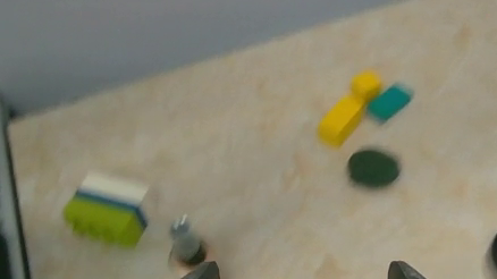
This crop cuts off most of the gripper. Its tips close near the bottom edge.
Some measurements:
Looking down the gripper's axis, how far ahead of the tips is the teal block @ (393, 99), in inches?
14.0 in
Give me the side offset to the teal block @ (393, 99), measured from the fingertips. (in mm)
Right 87 mm
